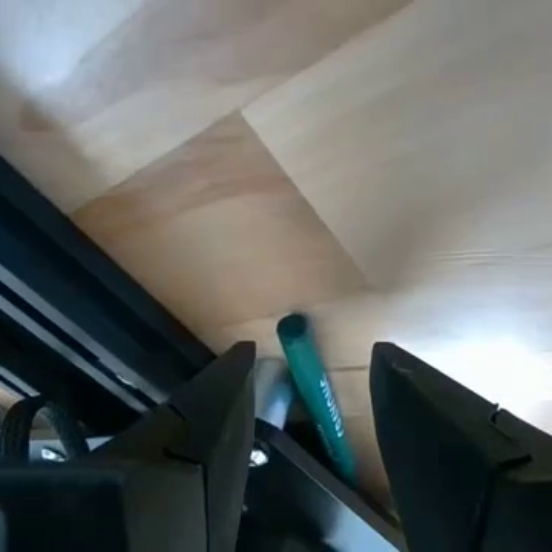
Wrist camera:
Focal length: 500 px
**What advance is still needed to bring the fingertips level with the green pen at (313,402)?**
~0.013m

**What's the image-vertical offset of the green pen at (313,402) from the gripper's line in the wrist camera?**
down by 0.018m

